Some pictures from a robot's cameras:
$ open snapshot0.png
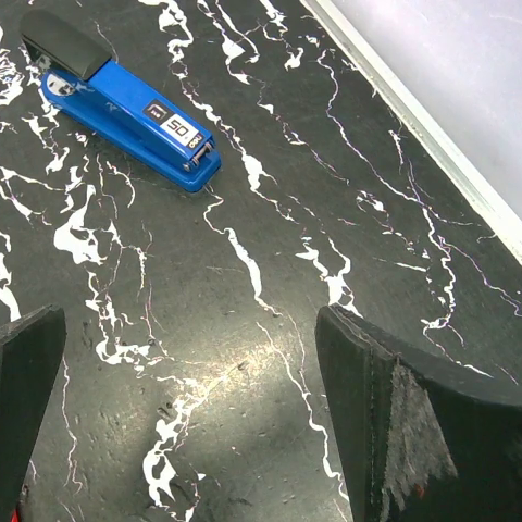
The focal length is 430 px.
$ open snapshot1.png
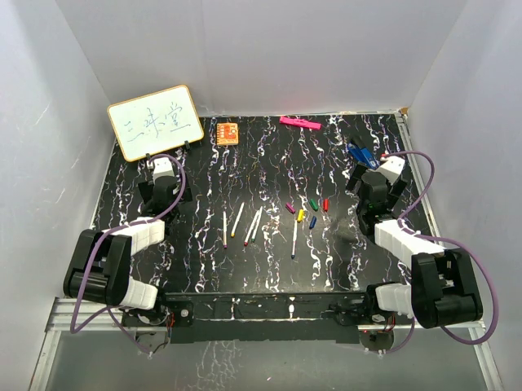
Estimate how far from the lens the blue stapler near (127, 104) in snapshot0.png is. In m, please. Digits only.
0.258
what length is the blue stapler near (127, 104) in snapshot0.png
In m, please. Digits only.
0.150
